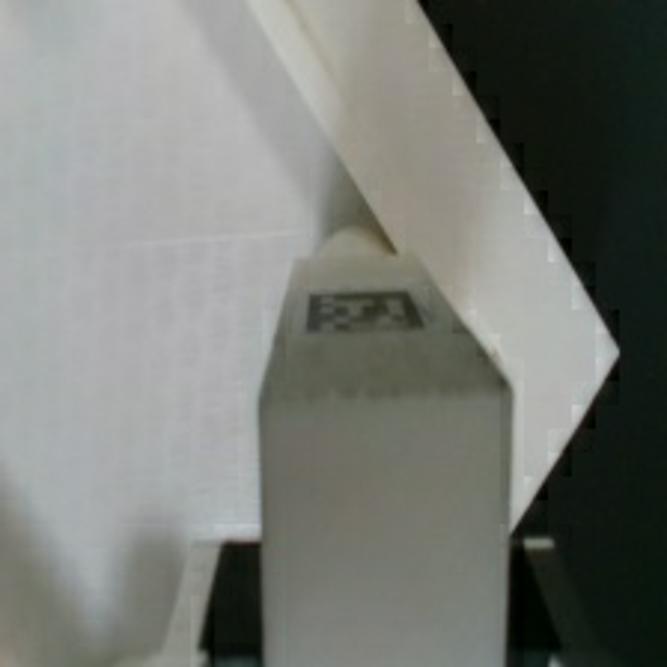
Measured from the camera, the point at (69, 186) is 15.1cm away.
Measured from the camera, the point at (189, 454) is 15.9cm away.
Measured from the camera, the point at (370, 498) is 5.9cm away.
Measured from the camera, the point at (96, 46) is 14.4cm away.
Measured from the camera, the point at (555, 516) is 15.2cm away.
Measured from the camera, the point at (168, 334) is 15.4cm away.
